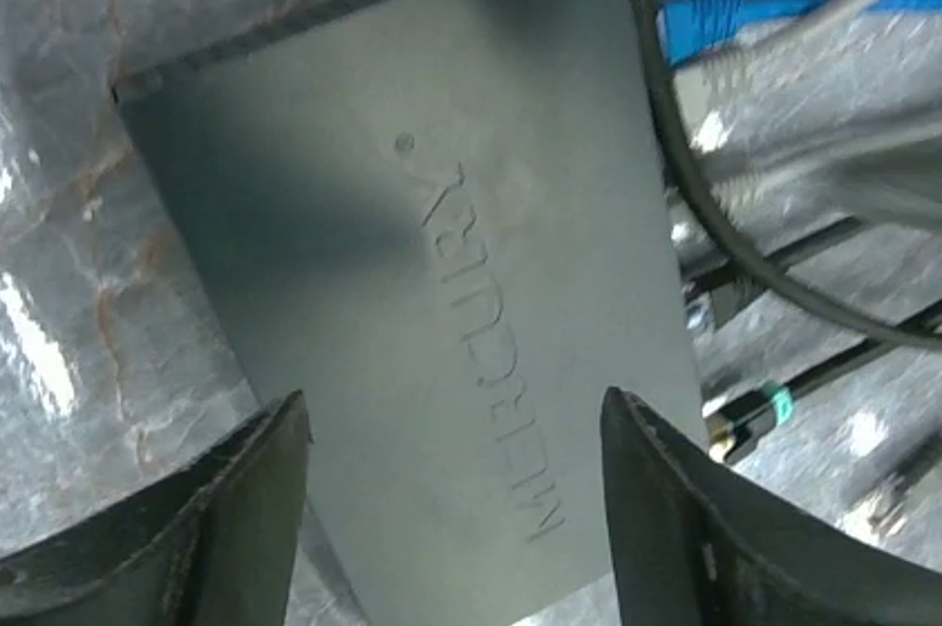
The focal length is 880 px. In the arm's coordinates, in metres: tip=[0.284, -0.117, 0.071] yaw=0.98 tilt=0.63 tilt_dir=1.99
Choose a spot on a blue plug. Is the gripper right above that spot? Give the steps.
Blue plug: at (714, 23)
Spot straight below the gripper: (388, 335)
Offset right in the picture ≈ 0.082 m
Offset up in the picture ≈ 0.060 m
Picture right, in the arm's axes = (cos(yaw), sin(yaw)) = (cos(0.98), sin(0.98)) = (0.557, 0.830)
Picture up, in the arm's axes = (-sin(yaw), cos(yaw)) = (-0.830, 0.557)
Move = offset right × picture right + offset up × picture up = 0.082 × (0.557, 0.830) + 0.060 × (-0.830, 0.557) = (-0.004, 0.101) m
New position = tip + move = (0.284, -0.117) + (-0.004, 0.101) = (0.280, -0.016) m
Length of the move = √((-0.004)² + 0.101²) = 0.101 m
Lined up (within 0.02 m)? 0.101 ≥ 0.02, so no
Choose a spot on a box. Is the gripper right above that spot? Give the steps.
Box: at (406, 238)
Spot straight below the gripper: (388, 335)
Offset right in the picture ≈ 0.004 m
Offset up in the picture ≈ 0.021 m
Picture right, in the arm's axes = (cos(yaw), sin(yaw)) = (cos(0.98), sin(0.98)) = (0.557, 0.830)
Picture up, in the arm's axes = (-sin(yaw), cos(yaw)) = (-0.830, 0.557)
Move = offset right × picture right + offset up × picture up = 0.004 × (0.557, 0.830) + 0.021 × (-0.830, 0.557) = (-0.015, 0.015) m
New position = tip + move = (0.284, -0.117) + (-0.015, 0.015) = (0.269, -0.102) m
Length of the move = √((-0.015)² + 0.015²) = 0.021 m
Lined up (within 0.02 m)? 0.021 ≥ 0.02, so no
